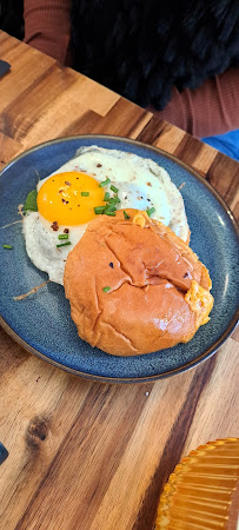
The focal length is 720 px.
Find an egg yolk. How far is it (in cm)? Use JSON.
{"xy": [70, 198], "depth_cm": 54.5}
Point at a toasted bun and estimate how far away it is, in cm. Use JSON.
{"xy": [135, 285], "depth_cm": 49.2}
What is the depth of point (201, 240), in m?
0.582
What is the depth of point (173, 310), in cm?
49.2
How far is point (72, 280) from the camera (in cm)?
49.8
